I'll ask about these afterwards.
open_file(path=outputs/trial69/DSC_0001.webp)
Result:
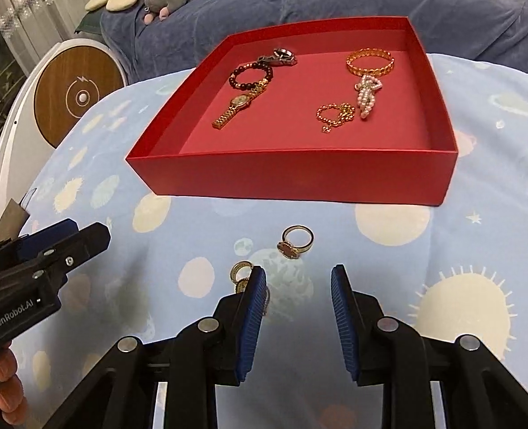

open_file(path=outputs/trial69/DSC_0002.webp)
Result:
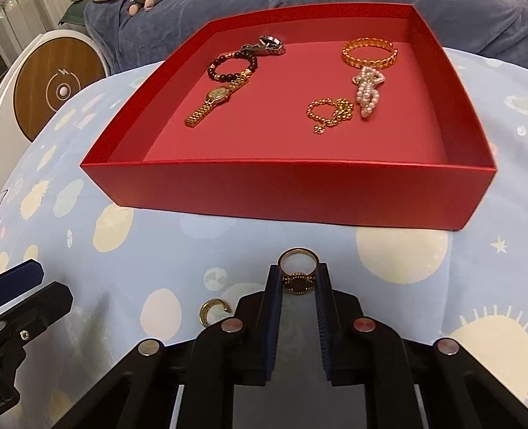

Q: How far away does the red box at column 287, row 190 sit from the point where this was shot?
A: approximately 126 mm
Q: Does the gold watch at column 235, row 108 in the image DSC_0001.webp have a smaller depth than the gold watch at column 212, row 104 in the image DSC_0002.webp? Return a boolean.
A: false
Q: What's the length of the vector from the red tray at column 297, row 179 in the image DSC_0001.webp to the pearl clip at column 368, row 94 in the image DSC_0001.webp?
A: approximately 115 mm
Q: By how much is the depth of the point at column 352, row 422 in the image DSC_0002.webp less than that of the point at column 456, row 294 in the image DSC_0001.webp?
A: 33 mm
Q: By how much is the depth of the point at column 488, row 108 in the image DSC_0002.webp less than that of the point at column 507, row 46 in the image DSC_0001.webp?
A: 245 mm
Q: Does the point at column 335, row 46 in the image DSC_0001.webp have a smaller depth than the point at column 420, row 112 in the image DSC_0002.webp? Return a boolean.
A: false
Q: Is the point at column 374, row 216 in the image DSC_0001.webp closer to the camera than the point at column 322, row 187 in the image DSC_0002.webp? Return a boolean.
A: false
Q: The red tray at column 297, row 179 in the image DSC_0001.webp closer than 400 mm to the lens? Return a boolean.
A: true
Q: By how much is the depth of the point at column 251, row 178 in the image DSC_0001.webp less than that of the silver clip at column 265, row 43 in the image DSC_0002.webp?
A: 83 mm
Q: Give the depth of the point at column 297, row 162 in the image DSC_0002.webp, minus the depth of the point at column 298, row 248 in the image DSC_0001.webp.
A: -64 mm
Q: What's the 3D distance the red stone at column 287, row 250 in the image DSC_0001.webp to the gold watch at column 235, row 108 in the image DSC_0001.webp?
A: approximately 177 mm
